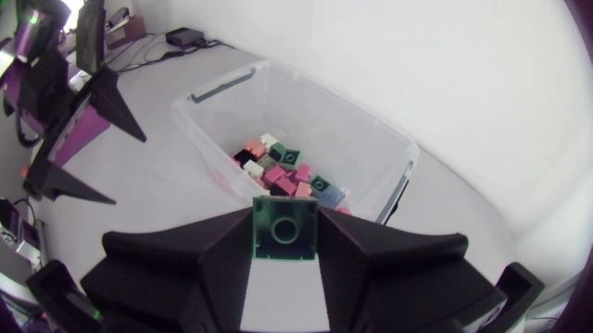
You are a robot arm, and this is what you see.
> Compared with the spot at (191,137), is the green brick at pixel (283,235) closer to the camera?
yes
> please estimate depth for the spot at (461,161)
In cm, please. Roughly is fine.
roughly 43cm
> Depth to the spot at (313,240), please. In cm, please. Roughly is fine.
roughly 10cm
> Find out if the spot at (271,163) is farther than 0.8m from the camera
no
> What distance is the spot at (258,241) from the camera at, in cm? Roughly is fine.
roughly 10cm
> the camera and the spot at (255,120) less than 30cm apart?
no
